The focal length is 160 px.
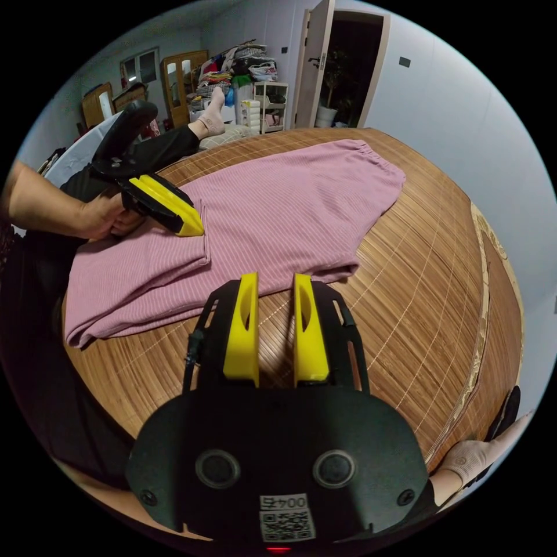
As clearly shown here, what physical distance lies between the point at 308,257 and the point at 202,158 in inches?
17.23

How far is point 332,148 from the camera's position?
349mm

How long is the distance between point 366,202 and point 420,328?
252mm

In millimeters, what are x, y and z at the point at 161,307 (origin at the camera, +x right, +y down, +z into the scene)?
(-153, 32, 176)

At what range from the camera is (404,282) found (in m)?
0.23

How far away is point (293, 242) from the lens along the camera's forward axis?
22.7 cm

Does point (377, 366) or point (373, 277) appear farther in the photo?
point (373, 277)

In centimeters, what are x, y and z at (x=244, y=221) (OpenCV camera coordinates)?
(-5.6, -9.6, 24.2)

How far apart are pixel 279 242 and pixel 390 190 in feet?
1.11

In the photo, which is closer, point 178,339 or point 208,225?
point 178,339

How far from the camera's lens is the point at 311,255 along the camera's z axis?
21.9 cm

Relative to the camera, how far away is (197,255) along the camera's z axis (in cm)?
18.8

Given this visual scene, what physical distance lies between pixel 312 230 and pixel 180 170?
0.40 metres

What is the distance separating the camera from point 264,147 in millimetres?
396

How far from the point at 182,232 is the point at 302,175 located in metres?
0.27

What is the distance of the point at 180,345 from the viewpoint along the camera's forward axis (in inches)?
6.92

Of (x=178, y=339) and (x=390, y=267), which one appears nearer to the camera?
(x=178, y=339)

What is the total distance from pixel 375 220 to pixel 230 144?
49.4 cm

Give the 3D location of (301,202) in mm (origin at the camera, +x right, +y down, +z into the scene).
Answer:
(38, -142, 265)

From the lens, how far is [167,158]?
40.8cm

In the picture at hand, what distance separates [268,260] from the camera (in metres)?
0.22
